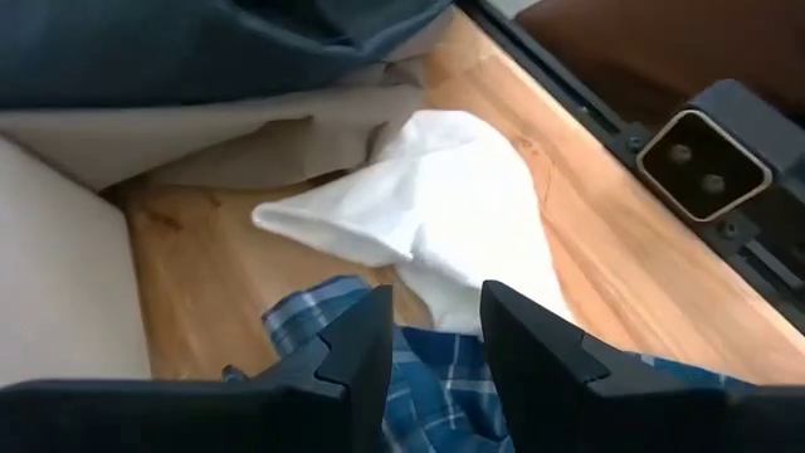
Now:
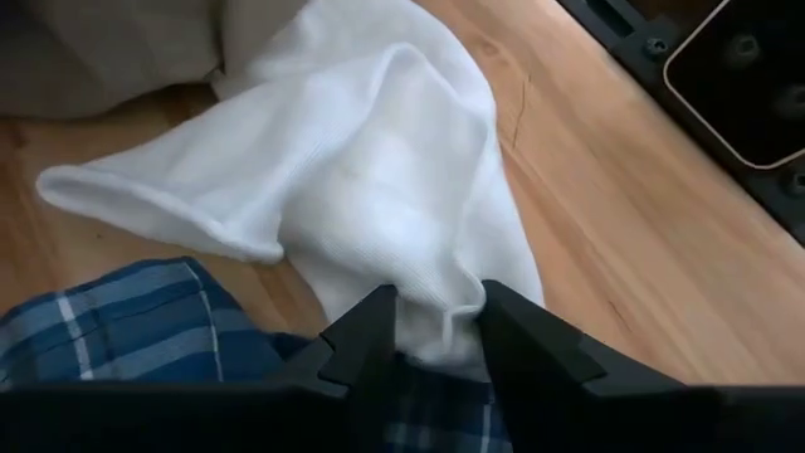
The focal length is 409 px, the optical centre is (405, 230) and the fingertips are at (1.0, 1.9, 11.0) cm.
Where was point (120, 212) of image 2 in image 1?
[304, 233]
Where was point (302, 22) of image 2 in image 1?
[404, 128]
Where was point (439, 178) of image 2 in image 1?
[501, 228]
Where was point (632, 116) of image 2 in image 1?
[621, 187]
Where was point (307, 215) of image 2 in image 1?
[420, 241]
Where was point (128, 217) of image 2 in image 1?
[310, 236]
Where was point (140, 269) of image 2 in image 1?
[338, 279]
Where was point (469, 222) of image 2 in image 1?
[520, 257]
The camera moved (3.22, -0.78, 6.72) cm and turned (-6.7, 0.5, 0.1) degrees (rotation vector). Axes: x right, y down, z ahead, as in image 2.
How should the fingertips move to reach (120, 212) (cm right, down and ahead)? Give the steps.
In image 1: (304, 233)
Lens distortion: small
Without the rotation = (304, 233) rotated by (6.7, -0.5, -0.1) degrees = (300, 185)
Shift in x = 300 − 120 = 180 px
Pixels from centre = 300 − 405 = -105 px
Depth = (focal length × move right − pixels from centre × move ahead) ÷ shift = (409 × 3.22 − (-105) × 6.72) ÷ 180 = (1316.98 − (-705.6)) ÷ 180 = 2022.58 ÷ 180 = 11.2 cm
Right of the camera = (x − centre x) × depth ÷ focal length = (120 − 405) × 11.2 ÷ 409 = -7.8 cm
Down from the camera = (y − centre y) × depth ÷ focal length = (212 − 230) × 11.2 ÷ 409 = -0.5 cm
Offset = (right, down, depth) − fingertips = (-7.8, -0.5, 11.2) − (1.0, 1.9, 11.0) = (-8.8, -2.4, 0.2) cm
Between the fingers? no
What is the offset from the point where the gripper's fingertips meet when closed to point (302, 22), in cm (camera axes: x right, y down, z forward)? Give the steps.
In image 1: (404, 128)
Lens distortion: small
Without the rotation = (404, 128) rotated by (6.7, -0.5, -0.1) degrees = (400, 75)
Shift in x = 400 − 302 = 98 px
Pixels from centre = 400 − 405 = -5 px
Depth = (focal length × move right − pixels from centre × move ahead) ÷ shift = (409 × 3.22 − (-5) × 6.72) ÷ 98 = (1316.98 − (-33.6)) ÷ 98 = 1350.58 ÷ 98 = 13.8 cm
Right of the camera = (x − centre x) × depth ÷ focal length = (302 − 405) × 13.8 ÷ 409 = -3.5 cm
Down from the camera = (y − centre y) × depth ÷ focal length = (22 − 230) × 13.8 ÷ 409 = -7.0 cm
Offset = (right, down, depth) − fingertips = (-3.5, -7.0, 13.8) − (1.0, 1.9, 11.0) = (-4.5, -8.9, 2.8) cm
Between the fingers? no
